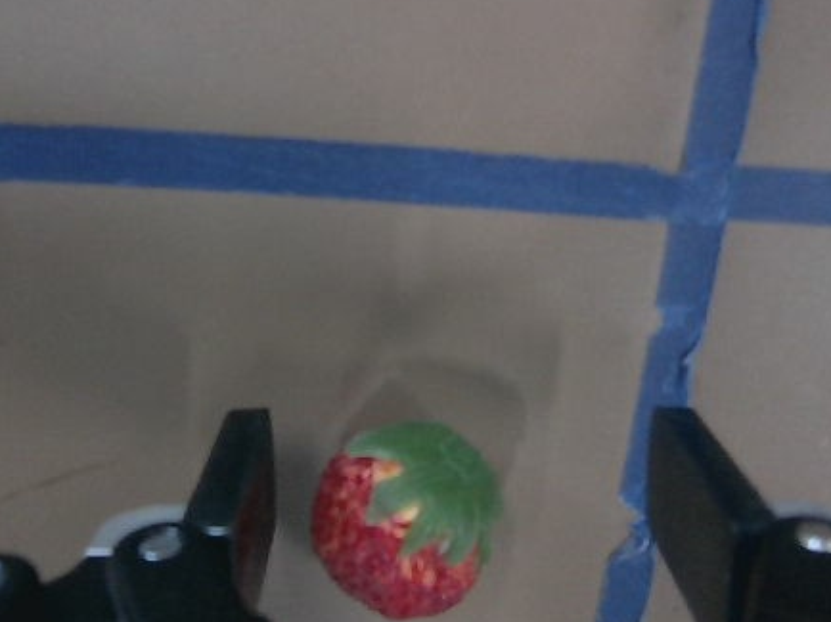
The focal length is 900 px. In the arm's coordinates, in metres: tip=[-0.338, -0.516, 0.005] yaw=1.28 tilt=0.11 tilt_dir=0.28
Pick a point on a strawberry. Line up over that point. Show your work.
Strawberry: pixel (408, 496)
Where the gripper would land: (460, 460)
Error right in the image ≈ -0.011 m
Error up in the image ≈ 0.004 m
Image right, in the arm's axes = (cos(yaw), sin(yaw)) = (cos(1.28), sin(1.28)) = (0.287, 0.958)
Image up, in the arm's axes = (-sin(yaw), cos(yaw)) = (-0.958, 0.287)
Move = error right · image right + error up · image up = -0.011 · (0.287, 0.958) + 0.004 · (-0.958, 0.287) = (-0.007, -0.009) m
Goal = tip + move = (-0.338, -0.516) + (-0.007, -0.009) = (-0.345, -0.525) m
Distance to move = √((-0.007)² + (-0.009)²) = 0.011 m
Already lined up (within 0.02 m)? 0.011 < 0.02, so yes
